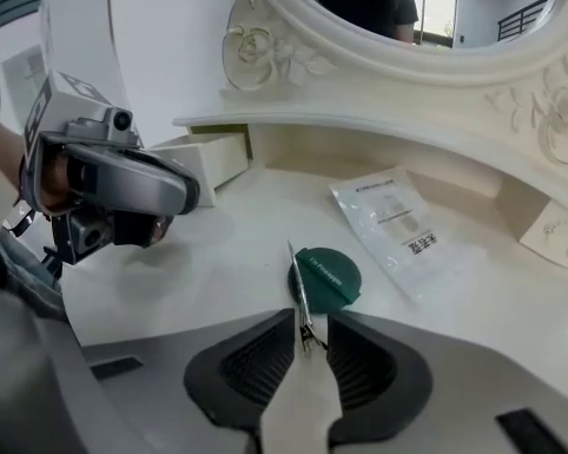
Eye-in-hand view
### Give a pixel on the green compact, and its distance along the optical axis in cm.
(331, 276), 12.4 centimetres

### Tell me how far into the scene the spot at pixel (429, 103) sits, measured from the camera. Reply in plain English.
The depth is 16.3 centimetres.

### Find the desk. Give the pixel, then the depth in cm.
(196, 265), 15.9 centimetres

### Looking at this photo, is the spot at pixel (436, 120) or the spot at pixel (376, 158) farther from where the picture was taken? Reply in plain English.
The spot at pixel (376, 158) is further.

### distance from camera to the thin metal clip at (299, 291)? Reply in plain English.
I'd say 12.5 centimetres.

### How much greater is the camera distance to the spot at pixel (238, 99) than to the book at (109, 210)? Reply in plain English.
I can't spot any book.

